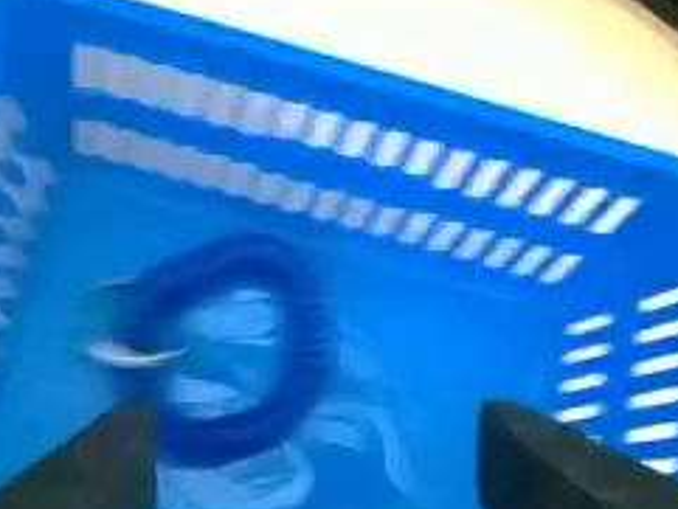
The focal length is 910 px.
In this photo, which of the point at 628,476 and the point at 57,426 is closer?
the point at 628,476

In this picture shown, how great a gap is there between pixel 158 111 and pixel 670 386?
116 mm

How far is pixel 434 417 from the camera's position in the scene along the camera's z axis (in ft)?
0.699

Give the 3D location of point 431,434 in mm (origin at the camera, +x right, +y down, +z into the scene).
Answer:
(21, 41, 212)

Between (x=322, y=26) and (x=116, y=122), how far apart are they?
0.072 metres

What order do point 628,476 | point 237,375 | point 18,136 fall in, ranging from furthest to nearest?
point 237,375
point 18,136
point 628,476

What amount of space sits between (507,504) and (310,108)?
0.337 ft

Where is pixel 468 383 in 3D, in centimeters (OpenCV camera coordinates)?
(3.0, 3.0, 21.7)

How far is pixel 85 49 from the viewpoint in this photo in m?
0.176

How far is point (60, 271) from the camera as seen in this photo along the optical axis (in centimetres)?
20.4

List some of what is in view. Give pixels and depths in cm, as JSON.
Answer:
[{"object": "blue plastic basket", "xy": [277, 347], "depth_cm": 21.1}]

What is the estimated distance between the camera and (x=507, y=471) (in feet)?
0.328

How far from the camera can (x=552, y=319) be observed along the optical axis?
8.78 inches

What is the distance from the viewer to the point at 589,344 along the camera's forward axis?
21.1 cm

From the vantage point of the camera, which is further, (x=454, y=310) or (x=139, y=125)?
(x=454, y=310)

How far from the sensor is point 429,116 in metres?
0.179

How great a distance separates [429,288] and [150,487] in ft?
0.453

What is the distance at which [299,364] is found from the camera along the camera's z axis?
210mm
